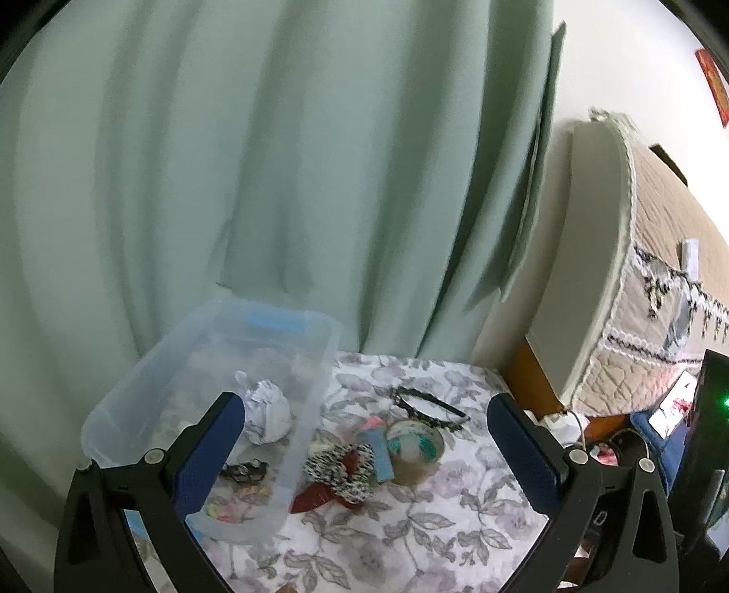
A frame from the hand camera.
Operator: Estimate the real-world distance between point (177, 250) and point (156, 144). Use millimetres.
Robot: 176 millimetres
Operator: I'm wondering how far point (548, 330) is from point (175, 314). Use millimetres.
Robot: 682 millimetres
Operator: Camera distance of point (177, 250)? Use millimetres.
Robot: 389 millimetres
Operator: distance camera point (534, 318)
Use millimetres.
Robot: 507 millimetres
Operator: What's the range from the camera to point (548, 330)? Use millimetres.
Robot: 459 millimetres
